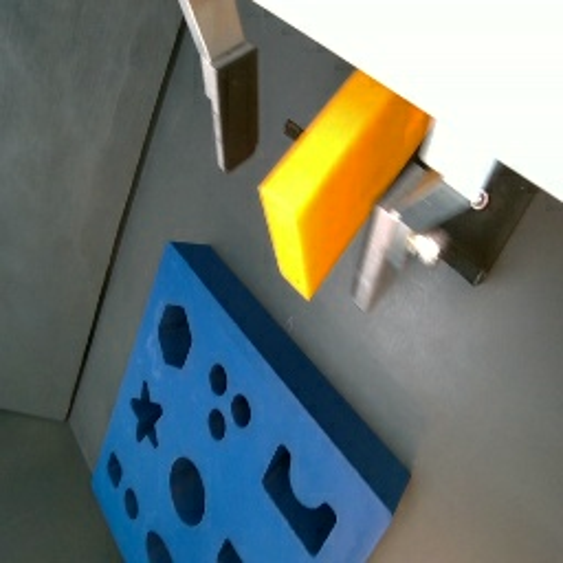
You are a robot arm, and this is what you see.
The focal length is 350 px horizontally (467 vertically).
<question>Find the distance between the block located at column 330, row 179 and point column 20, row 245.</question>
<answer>411 mm</answer>
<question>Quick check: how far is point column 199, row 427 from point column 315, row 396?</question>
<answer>100 mm</answer>
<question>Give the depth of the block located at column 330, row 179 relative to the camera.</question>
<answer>130 mm</answer>
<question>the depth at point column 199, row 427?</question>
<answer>277 mm</answer>
